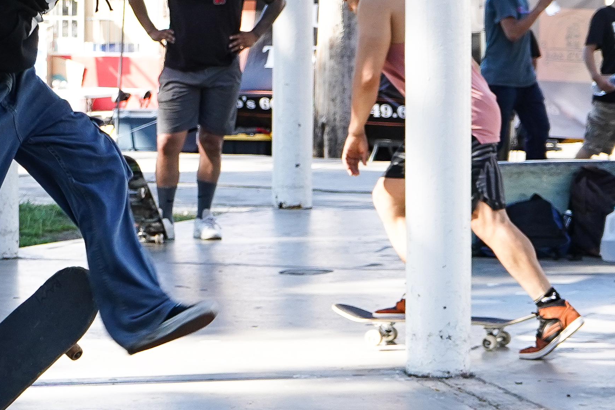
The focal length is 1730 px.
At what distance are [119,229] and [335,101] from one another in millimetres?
13007

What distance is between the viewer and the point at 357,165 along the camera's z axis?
725cm

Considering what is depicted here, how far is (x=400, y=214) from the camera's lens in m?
7.43

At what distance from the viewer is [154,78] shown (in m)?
22.5

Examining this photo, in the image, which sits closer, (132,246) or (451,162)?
(132,246)

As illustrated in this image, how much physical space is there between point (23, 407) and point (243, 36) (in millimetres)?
4804

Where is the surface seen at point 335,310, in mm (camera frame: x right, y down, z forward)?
(127, 494, 8187)

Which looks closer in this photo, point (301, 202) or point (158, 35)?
point (158, 35)

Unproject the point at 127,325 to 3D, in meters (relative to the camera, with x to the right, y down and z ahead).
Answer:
(-0.52, 0.35, 5.02)

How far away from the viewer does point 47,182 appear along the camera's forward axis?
5.18 metres

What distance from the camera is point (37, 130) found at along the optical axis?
5.06 m

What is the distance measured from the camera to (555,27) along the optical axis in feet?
73.4

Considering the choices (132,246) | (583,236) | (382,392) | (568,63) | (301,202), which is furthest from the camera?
(568,63)

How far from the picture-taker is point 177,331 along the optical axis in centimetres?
494

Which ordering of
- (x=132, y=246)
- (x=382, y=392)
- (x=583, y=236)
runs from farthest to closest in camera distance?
(x=583, y=236) > (x=382, y=392) > (x=132, y=246)

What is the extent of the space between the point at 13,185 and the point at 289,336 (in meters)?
2.87

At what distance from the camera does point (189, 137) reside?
19.5m

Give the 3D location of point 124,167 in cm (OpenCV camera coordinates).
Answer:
(-54, -11, 511)

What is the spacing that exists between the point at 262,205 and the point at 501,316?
4.94 metres

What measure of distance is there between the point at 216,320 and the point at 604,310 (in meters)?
1.97

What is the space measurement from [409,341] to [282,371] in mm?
505

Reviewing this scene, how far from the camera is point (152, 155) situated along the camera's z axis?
682 inches

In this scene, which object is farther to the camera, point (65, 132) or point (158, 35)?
point (158, 35)
